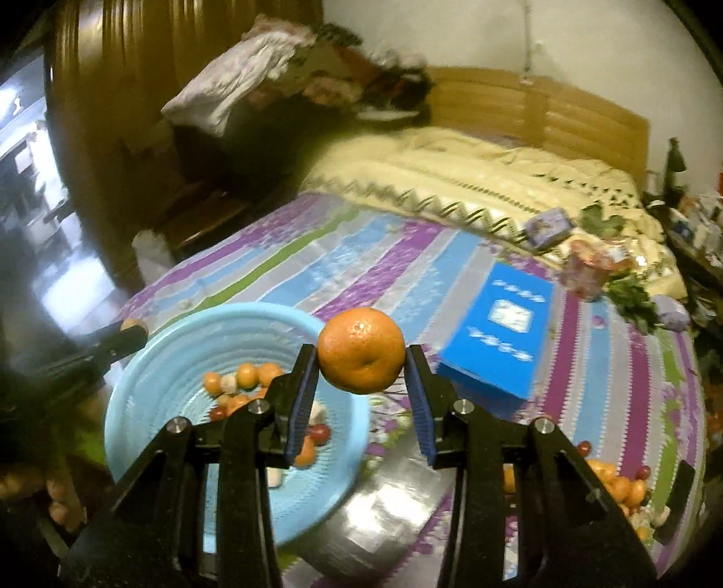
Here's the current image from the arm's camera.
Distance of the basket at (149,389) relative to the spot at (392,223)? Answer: 69.7 cm.
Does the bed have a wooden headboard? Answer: Yes, there is a wooden headboard at the far end of the bed.
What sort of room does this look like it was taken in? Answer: It looks like a bedroom, with a large bed filling most of the view.
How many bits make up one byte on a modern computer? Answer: Eight bits
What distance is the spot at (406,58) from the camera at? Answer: 126.8 cm.
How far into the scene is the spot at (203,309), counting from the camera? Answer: 53.5 cm.
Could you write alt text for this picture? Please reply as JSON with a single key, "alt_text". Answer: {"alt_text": "Black gripper jaws hold an orange citrus fruit above a striped bedspread, near a light blue basin of small fruits and a bright blue box."}
